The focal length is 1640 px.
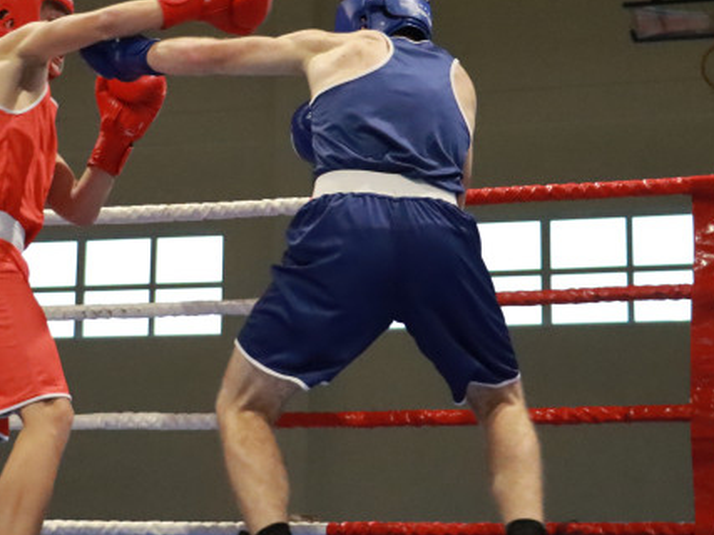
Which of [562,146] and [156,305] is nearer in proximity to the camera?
[156,305]

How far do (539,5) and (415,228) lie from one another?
9.48 meters

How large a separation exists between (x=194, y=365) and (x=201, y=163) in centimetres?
151

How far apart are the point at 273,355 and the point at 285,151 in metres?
9.28

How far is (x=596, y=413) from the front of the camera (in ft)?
10.3

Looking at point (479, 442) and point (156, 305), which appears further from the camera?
point (479, 442)

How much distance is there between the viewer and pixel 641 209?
37.9 ft

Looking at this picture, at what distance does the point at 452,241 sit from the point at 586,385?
8.97 m

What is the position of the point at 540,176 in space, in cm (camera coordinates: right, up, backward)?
(130, 65, -1178)

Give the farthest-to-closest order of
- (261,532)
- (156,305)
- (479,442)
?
(479,442) > (156,305) > (261,532)

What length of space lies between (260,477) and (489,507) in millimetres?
8908

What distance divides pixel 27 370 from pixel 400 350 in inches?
359

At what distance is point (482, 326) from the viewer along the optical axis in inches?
108

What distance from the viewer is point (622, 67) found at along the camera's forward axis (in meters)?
11.7

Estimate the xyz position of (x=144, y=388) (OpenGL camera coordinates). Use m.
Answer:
(-1.59, -0.91, -12.27)

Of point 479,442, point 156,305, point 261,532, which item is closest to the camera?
point 261,532

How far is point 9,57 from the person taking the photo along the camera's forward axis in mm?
2942

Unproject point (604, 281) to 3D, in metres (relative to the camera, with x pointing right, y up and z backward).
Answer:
(1.70, -0.09, -11.49)

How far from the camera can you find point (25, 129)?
9.81 feet

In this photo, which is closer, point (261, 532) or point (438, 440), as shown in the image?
point (261, 532)

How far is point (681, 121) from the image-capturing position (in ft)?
37.8

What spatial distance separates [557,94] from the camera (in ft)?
38.7

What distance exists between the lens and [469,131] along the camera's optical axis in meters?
2.87
